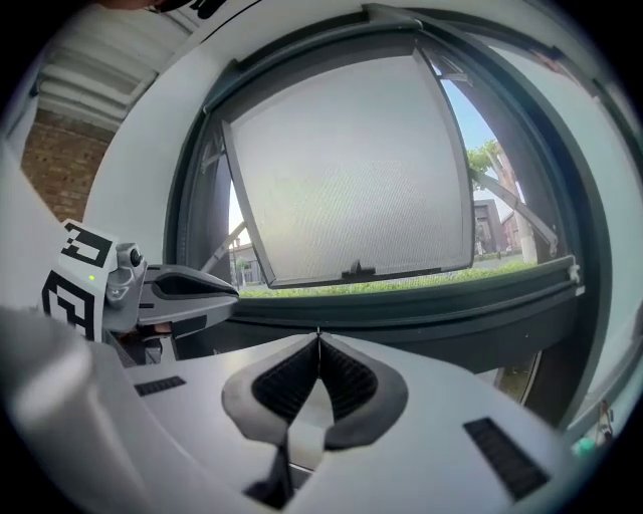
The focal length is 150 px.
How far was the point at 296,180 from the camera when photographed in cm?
49.6

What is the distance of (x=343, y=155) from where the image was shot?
43.0 cm

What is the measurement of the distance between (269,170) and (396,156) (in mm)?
440

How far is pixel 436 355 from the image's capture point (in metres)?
0.138

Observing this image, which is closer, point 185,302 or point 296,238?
point 185,302

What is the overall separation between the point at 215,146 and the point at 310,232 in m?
0.521

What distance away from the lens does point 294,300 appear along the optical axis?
19.4 centimetres

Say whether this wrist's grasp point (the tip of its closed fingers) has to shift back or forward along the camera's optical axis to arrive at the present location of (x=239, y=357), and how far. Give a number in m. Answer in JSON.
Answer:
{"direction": "back", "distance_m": 0.042}

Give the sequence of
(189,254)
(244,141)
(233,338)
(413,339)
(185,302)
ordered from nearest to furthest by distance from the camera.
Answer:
(185,302) → (413,339) → (233,338) → (189,254) → (244,141)

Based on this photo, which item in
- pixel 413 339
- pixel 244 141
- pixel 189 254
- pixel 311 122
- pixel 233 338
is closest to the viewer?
pixel 413 339

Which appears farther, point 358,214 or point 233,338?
point 358,214

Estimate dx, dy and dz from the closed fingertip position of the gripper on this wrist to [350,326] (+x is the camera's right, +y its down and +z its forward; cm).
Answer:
(4.0, 2.6, 5.9)

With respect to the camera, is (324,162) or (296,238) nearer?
(324,162)

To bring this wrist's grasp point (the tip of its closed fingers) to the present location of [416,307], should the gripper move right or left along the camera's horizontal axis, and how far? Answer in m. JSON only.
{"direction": "right", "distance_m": 0.109}

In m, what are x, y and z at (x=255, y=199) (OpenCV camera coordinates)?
(-0.263, -0.240, 0.561)

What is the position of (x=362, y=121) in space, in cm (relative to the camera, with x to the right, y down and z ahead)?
(13.0, -43.4, 37.6)

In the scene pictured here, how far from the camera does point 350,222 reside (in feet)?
1.623

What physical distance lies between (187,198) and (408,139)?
69.1cm

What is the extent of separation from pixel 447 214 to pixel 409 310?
1.431 ft

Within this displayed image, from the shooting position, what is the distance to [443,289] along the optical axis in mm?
132

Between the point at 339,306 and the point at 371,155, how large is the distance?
46.7 centimetres

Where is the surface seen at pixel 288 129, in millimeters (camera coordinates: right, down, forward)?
(-115, -464, 439)

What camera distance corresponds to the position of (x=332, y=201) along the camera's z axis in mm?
489

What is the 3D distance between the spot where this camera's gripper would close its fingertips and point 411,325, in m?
0.114

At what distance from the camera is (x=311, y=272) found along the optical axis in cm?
59.1

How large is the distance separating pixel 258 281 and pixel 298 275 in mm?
192

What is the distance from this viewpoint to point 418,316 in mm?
143
